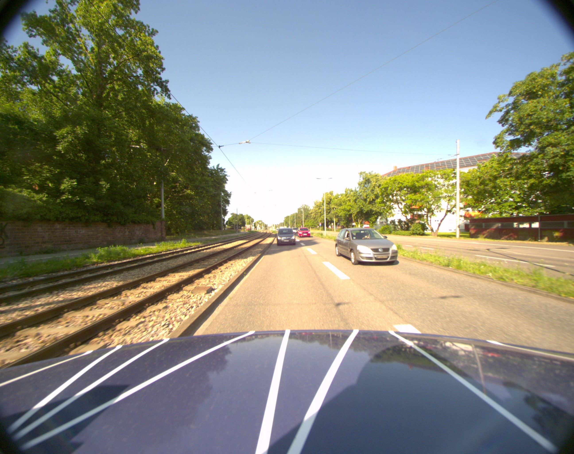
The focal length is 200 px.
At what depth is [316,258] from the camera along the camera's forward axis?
10515 millimetres

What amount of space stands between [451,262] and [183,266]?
1077cm

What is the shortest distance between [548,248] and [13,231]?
30.5 m

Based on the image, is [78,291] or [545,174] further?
[545,174]

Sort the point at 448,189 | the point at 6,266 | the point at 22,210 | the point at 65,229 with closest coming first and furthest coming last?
the point at 6,266
the point at 22,210
the point at 65,229
the point at 448,189

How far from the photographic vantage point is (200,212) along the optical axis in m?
33.1

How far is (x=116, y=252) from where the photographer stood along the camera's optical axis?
11148 mm

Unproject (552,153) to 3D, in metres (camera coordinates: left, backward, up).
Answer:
(-15.81, -12.06, 4.50)

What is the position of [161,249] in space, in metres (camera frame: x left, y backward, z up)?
(9.06, -14.45, -1.45)

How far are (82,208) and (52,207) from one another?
5.13 feet

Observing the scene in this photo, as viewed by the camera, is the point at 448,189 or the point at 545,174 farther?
the point at 448,189

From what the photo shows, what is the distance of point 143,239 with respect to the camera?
1929cm

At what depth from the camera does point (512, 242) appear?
15.9m

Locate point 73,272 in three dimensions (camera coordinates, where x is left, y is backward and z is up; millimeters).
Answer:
(8548, -8036, -1726)

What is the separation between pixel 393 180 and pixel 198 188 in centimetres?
2704

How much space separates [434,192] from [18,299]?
3025cm

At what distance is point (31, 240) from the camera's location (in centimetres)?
1144

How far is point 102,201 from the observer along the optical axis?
573 inches

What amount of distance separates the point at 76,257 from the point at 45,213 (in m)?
3.45

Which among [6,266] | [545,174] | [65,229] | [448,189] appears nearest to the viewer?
[6,266]

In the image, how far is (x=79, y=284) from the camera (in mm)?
6425

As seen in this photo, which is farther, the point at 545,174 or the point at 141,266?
the point at 545,174

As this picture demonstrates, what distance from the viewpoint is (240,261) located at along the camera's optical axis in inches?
390
